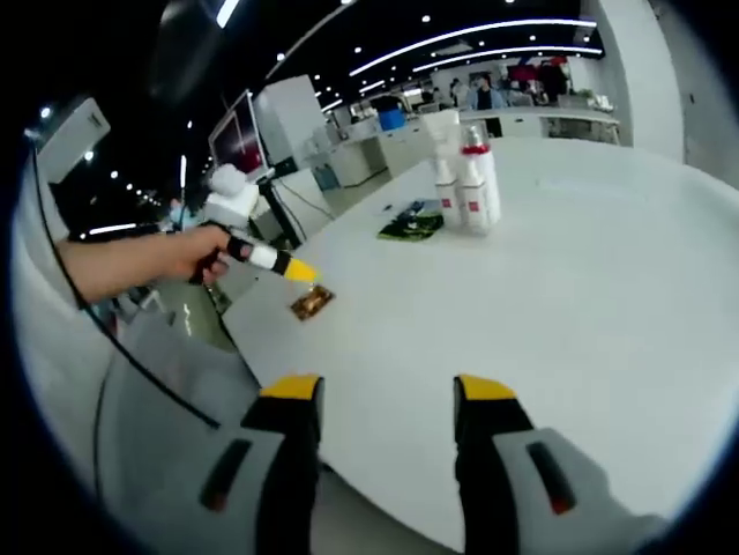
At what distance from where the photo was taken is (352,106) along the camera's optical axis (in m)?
4.419

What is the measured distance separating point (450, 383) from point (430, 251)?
205mm

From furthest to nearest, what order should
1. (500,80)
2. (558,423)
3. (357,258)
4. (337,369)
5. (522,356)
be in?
(500,80) > (357,258) > (337,369) > (522,356) > (558,423)

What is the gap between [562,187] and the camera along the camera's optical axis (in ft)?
1.244

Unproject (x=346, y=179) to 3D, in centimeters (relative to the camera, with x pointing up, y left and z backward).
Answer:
(142.7, 59.3, -358.9)

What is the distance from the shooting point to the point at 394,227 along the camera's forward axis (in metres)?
0.441

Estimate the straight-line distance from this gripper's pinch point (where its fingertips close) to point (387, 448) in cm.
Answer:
9.1

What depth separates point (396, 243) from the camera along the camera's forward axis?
1.309 feet

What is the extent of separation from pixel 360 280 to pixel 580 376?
0.981 ft

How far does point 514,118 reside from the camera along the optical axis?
5.380 ft

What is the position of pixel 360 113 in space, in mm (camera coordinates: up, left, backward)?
(3477, 531, -4545)

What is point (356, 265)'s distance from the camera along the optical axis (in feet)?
1.267

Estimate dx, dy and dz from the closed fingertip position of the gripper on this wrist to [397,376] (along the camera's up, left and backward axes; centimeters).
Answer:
(-4.3, -0.1, -8.1)

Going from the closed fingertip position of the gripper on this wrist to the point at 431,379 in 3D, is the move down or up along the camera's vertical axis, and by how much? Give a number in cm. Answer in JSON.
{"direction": "down", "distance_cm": 4.1}

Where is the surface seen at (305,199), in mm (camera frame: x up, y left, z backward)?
(601, 670, -1906)

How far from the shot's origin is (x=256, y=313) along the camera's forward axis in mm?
370

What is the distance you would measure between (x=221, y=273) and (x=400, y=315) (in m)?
0.249

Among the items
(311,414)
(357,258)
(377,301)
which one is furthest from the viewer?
(357,258)

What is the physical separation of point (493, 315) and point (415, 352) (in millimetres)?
88

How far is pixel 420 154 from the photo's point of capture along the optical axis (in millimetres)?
2595

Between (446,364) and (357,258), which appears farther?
(357,258)

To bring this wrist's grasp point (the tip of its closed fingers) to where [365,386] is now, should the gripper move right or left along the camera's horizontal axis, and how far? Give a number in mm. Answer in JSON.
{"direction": "left", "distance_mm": 30}

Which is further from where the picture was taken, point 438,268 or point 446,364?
point 438,268

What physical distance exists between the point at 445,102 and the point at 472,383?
5.445 metres

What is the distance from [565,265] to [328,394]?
0.306 m

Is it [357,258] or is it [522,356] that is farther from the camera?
[357,258]

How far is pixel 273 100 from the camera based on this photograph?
3164mm
